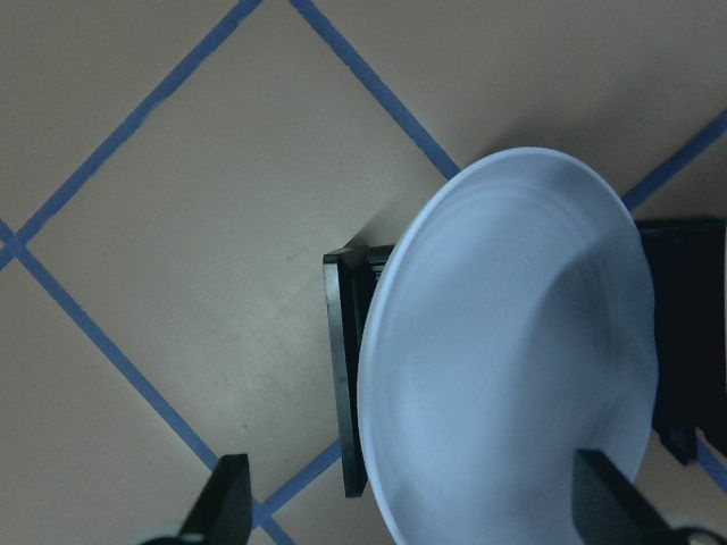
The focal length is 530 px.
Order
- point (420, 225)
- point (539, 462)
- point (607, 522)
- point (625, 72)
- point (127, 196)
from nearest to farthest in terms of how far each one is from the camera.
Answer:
point (607, 522) < point (420, 225) < point (539, 462) < point (625, 72) < point (127, 196)

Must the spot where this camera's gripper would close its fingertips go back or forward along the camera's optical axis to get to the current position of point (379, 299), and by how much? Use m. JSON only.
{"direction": "forward", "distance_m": 0.035}

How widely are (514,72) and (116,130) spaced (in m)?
0.242

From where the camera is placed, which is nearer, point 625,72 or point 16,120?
point 625,72

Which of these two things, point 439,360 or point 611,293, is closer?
point 439,360

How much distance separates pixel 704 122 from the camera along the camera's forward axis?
0.296m

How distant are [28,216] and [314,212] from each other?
0.605 feet

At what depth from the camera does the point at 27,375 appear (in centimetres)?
34.8

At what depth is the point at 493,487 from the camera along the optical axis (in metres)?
0.256

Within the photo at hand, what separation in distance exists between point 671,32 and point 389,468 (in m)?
0.281

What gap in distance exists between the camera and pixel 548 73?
0.988 feet

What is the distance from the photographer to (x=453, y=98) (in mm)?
307

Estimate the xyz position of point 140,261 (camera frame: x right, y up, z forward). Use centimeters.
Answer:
(-14.3, 0.8, 33.3)

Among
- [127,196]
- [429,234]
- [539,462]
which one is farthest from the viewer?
[127,196]

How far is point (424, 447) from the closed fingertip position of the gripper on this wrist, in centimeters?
7.7

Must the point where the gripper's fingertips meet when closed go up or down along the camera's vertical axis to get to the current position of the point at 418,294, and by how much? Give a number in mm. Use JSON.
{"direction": "up", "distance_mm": 49}

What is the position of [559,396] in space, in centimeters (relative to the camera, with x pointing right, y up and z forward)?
(10.1, -6.4, 27.5)

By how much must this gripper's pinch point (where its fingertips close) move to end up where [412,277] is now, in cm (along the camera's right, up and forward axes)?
(0.7, 5.6, 6.2)

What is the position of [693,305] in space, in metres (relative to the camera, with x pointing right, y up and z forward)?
(0.164, -0.016, 0.263)

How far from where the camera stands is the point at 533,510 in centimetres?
26.4

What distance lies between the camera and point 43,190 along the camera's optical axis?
333 mm

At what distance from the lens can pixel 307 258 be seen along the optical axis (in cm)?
32.5

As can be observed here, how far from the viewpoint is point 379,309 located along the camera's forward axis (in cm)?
19.5

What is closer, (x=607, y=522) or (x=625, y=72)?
(x=607, y=522)

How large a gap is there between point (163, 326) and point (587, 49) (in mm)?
304

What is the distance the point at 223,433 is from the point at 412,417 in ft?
0.534

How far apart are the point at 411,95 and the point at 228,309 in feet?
0.563
